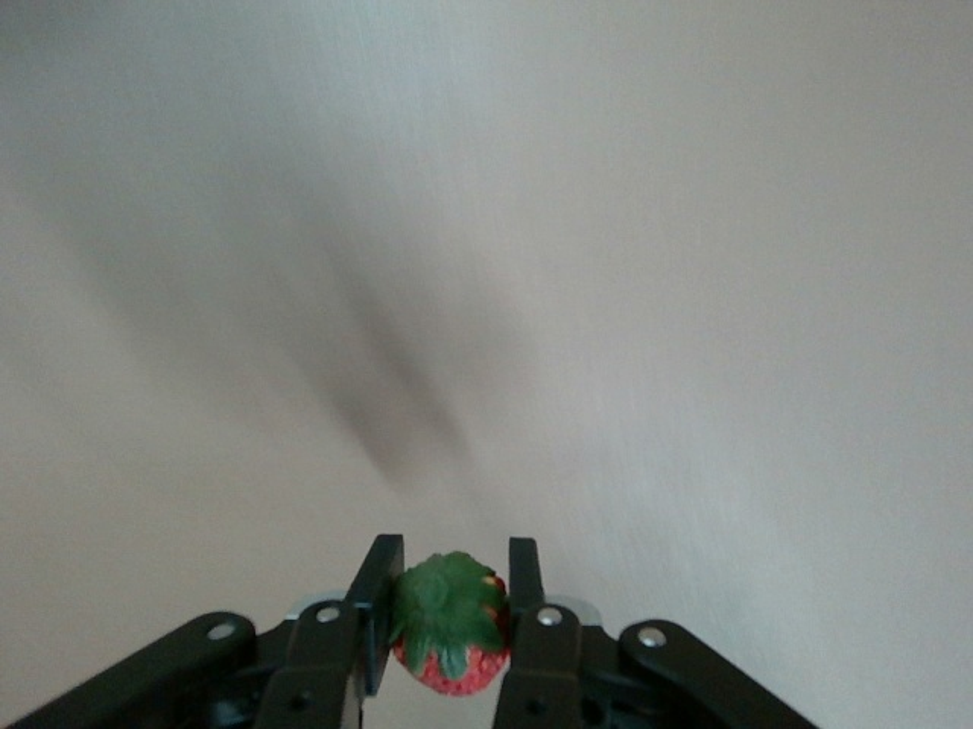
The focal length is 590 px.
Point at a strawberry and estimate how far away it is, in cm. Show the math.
Pixel: (450, 623)
Edges: (449, 553), (449, 694)
Span in pixels = 694 - 553 = 141 px
True span ≈ 3.0 cm
Distance = focal length × true span / span in pixels = 590 × 3.0 / 141 = 12.6 cm
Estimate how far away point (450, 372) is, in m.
0.215
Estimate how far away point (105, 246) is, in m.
0.209
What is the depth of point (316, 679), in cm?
9.0
